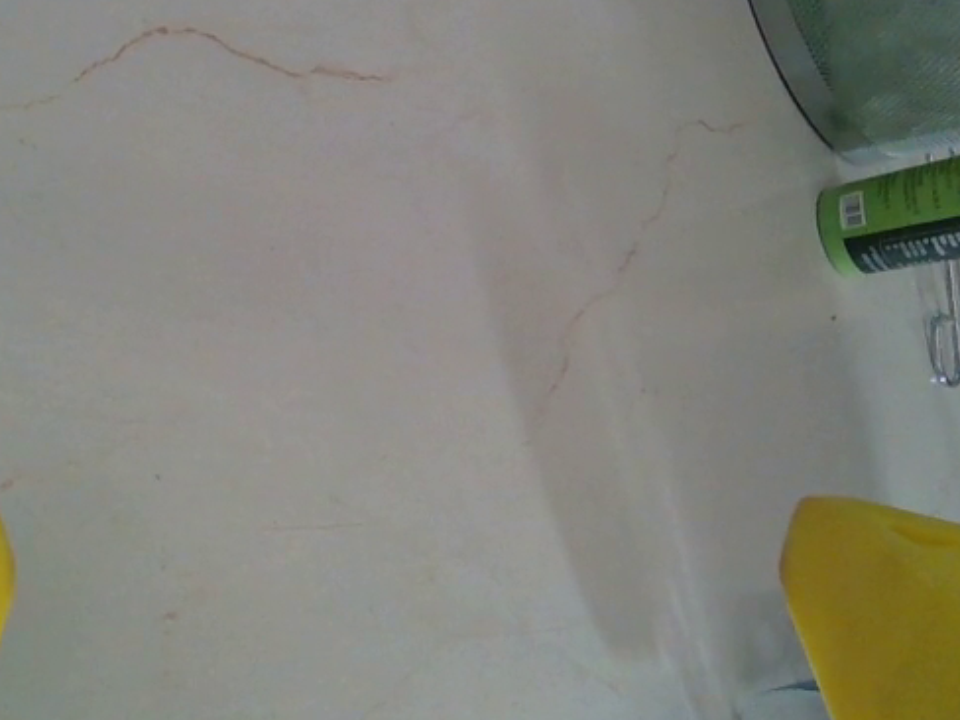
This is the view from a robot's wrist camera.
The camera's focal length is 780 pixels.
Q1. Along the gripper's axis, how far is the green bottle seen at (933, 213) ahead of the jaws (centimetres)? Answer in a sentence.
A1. The remaining forward travel before the fingers are even with the green bottle seen at (933, 213) is 26.9 cm.

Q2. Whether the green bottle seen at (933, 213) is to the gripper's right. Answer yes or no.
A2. Yes.

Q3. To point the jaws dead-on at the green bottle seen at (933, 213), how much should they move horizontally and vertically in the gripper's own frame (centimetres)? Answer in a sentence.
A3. Move the gripper 25.9 cm to the right and 6.9 cm down.

